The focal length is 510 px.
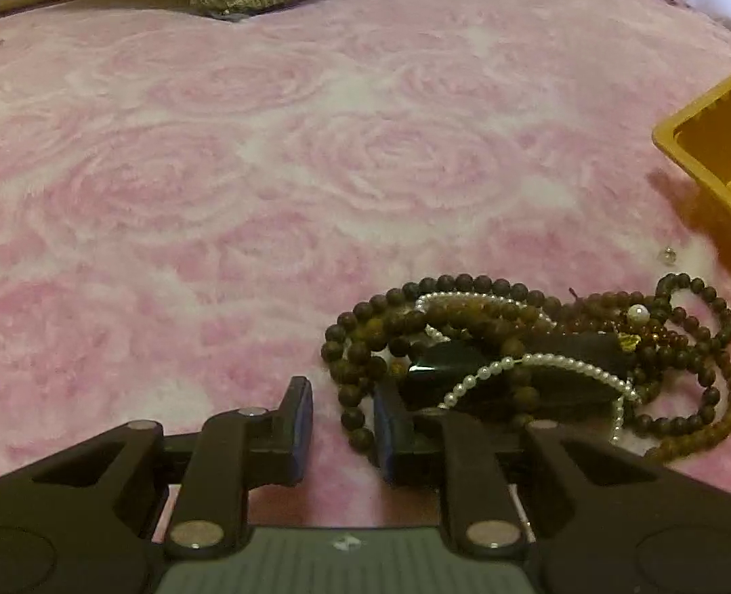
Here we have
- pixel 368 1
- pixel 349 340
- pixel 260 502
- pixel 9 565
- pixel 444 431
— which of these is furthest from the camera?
pixel 368 1

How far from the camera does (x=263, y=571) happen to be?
55 mm

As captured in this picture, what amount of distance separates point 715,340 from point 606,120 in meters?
0.241

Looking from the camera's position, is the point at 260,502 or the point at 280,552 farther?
the point at 260,502

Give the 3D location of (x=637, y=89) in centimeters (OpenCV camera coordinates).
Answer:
(27.8, -20.5, 42.8)

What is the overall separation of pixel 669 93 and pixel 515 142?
0.914ft

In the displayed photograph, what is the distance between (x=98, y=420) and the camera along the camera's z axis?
0.507ft

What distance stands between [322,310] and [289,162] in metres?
0.114

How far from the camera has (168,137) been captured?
0.290 meters

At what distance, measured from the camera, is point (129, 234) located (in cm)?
22.5

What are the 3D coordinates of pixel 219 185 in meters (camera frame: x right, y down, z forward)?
(-0.078, -0.059, 0.257)

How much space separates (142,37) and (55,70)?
0.099 meters

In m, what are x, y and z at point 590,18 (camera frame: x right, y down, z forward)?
(0.337, -0.403, 0.609)

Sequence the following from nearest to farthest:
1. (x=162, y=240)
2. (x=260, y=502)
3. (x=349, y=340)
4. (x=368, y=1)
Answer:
(x=260, y=502) → (x=349, y=340) → (x=162, y=240) → (x=368, y=1)

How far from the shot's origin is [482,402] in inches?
5.88

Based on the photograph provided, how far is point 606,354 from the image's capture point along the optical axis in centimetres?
15.4

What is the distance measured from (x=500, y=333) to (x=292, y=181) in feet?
0.504

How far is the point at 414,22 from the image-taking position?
1.590 feet

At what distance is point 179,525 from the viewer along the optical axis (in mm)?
62

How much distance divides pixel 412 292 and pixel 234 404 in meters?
0.086

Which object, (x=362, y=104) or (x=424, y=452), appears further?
(x=362, y=104)

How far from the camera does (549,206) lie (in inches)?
10.57

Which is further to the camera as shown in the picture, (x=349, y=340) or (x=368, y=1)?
(x=368, y=1)
